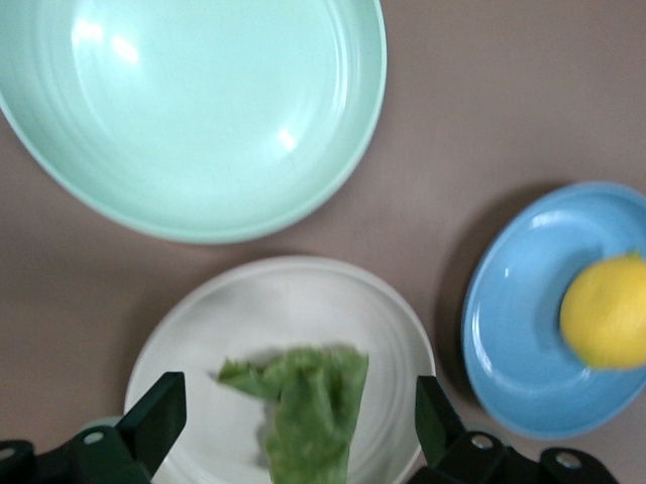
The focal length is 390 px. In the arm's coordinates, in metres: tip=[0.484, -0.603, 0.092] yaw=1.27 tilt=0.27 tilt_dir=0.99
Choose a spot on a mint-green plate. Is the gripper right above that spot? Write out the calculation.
Mint-green plate: pixel (205, 121)
Where the gripper would land: (274, 323)
Gap right in the image ≈ -0.035 m
Gap up in the image ≈ 0.123 m
Image right, in the arm's axes = (cos(yaw), sin(yaw)) = (cos(1.27), sin(1.27)) = (0.296, 0.955)
Image up, in the arm's axes = (-sin(yaw), cos(yaw)) = (-0.955, 0.296)
Move = gap right · image right + gap up · image up = -0.035 · (0.296, 0.955) + 0.123 · (-0.955, 0.296) = (-0.128, 0.003) m
Target = tip + move = (0.484, -0.603) + (-0.128, 0.003) = (0.356, -0.600) m
Length of the move = √((-0.128)² + 0.003²) = 0.128 m
Lined up (within 0.02 m)? 0.128 ≥ 0.02, so no
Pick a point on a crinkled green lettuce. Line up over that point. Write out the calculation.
Crinkled green lettuce: pixel (315, 385)
Where the gripper would land: (274, 323)
Gap right in the image ≈ 0.023 m
Gap up in the image ≈ -0.039 m
Image right, in the arm's axes = (cos(yaw), sin(yaw)) = (cos(1.27), sin(1.27)) = (0.296, 0.955)
Image up, in the arm's axes = (-sin(yaw), cos(yaw)) = (-0.955, 0.296)
Move = gap right · image right + gap up · image up = 0.023 · (0.296, 0.955) + (-0.039) · (-0.955, 0.296) = (0.044, 0.010) m
Target = tip + move = (0.484, -0.603) + (0.044, 0.010) = (0.528, -0.593) m
Length of the move = √(0.044² + 0.010²) = 0.045 m
Lined up before moving (within 0.02 m)? 0.045 ≥ 0.02, so no
